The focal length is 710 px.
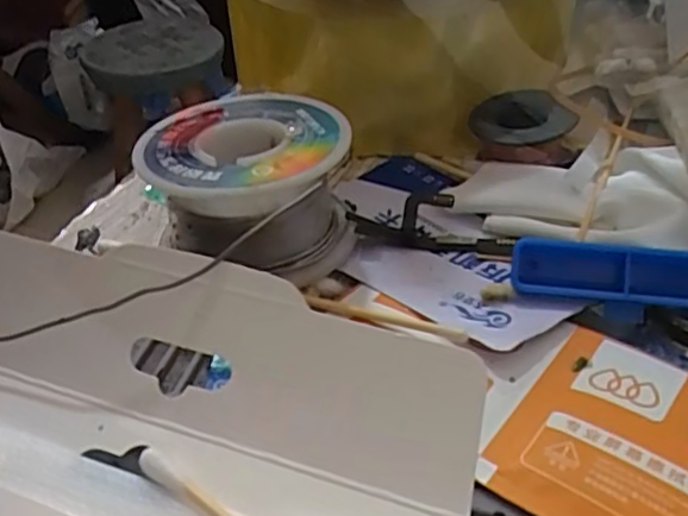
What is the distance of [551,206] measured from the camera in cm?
19.0

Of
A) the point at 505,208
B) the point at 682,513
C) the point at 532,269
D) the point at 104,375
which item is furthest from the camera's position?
the point at 505,208

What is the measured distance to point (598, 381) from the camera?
0.15m

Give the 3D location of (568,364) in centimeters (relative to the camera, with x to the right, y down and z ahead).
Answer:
(4.8, 2.3, 15.2)

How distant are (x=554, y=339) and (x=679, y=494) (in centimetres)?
4.2

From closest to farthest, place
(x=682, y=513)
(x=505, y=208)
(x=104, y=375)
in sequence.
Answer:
(x=682, y=513)
(x=104, y=375)
(x=505, y=208)

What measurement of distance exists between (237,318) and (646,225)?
4.12 inches

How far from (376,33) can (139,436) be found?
5.84 inches

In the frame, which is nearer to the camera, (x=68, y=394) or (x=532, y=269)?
(x=68, y=394)

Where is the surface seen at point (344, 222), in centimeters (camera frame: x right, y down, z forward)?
(0.0, -1.0, 19.4)

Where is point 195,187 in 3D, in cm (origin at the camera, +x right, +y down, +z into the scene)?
(-3.4, -1.6, 16.1)

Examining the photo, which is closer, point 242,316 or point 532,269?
point 242,316

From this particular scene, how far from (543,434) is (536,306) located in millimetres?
36

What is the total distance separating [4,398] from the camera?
144mm

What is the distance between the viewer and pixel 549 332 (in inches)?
6.19

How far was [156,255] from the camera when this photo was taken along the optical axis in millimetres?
144

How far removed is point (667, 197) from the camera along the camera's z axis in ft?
0.59

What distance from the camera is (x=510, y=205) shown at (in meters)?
0.19

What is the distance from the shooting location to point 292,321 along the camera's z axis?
135mm

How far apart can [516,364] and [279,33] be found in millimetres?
131

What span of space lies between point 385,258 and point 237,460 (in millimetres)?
76

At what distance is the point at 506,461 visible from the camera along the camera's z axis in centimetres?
13.2

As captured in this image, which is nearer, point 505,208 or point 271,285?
point 271,285
